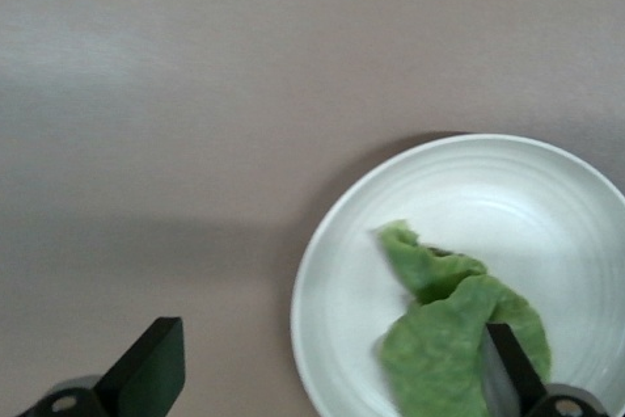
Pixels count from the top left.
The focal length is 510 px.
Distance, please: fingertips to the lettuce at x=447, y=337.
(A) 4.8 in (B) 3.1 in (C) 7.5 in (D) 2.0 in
(A)
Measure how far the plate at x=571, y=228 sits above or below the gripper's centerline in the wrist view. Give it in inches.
up by 0.4 in
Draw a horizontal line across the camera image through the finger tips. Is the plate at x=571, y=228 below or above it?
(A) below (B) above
(B)
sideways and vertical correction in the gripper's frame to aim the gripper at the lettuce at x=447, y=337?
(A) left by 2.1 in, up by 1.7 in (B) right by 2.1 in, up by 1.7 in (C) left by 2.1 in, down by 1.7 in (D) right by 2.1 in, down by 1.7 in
(D)
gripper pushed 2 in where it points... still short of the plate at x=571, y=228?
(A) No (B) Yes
(B)
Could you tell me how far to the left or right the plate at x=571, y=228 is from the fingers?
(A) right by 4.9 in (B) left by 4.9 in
(A)
